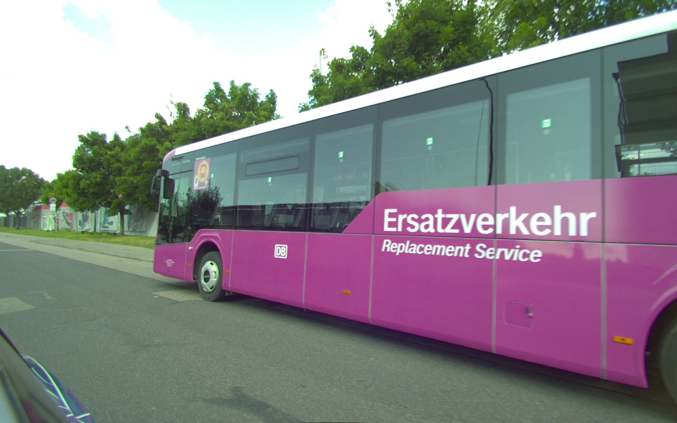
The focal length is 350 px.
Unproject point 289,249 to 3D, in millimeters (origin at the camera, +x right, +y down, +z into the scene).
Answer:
(-662, 573, 5328)

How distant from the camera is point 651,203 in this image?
9.00 ft

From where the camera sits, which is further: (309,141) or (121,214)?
(121,214)

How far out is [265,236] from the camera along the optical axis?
226 inches

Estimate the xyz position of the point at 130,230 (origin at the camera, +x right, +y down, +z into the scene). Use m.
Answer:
(-19.13, 1.81, 33.29)

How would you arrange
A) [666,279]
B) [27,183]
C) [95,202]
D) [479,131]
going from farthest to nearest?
[27,183] → [95,202] → [479,131] → [666,279]

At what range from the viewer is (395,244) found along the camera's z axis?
13.6ft

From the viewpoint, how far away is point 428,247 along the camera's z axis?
12.7ft

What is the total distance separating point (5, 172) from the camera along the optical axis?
185 feet

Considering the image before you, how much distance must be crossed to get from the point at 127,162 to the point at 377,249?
24309 mm

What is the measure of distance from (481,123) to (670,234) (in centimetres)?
317

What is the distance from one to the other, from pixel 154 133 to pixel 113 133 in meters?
11.7

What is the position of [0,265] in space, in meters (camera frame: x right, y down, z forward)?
(-11.50, 1.85, 12.15)

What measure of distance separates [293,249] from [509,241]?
297cm

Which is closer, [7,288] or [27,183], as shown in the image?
[7,288]

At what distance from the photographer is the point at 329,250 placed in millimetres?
4779

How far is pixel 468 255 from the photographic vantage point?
11.7ft

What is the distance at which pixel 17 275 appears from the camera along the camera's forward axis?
9.95 m

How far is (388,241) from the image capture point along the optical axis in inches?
166

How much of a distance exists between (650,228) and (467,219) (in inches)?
55.0

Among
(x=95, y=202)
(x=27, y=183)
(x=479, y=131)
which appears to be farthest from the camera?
(x=27, y=183)

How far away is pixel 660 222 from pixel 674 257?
0.27m
